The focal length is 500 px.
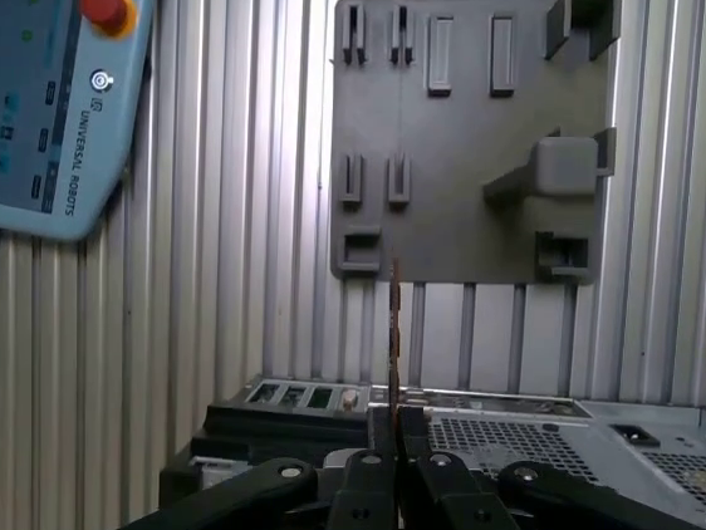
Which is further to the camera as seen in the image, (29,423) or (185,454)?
(29,423)

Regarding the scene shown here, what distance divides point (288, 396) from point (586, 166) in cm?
24.0

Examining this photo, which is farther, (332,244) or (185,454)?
(332,244)

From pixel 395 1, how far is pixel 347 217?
16.8 cm

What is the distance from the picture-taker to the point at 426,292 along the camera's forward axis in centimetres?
39.2

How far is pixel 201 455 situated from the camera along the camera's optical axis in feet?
0.809

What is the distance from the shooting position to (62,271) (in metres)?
0.409

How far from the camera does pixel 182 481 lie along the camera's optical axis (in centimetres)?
23.3

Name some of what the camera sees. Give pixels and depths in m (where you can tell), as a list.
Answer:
- ram [395,325]
- teach pendant [39,78]: 0.375 m

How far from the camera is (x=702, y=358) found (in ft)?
1.248

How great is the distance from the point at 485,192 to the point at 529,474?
0.289 m

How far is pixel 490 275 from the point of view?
385 mm

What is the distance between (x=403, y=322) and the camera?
394 millimetres

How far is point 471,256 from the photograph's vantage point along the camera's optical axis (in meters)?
0.385

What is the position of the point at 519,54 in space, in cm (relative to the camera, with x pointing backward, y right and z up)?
(-37.5, 12.6, 15.9)

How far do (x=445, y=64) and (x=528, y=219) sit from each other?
0.132m

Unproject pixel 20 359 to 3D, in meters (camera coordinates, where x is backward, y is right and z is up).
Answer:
(-0.415, -0.281, -0.080)

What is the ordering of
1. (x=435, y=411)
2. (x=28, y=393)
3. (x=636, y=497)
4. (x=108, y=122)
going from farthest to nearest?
(x=28, y=393) > (x=108, y=122) > (x=435, y=411) > (x=636, y=497)
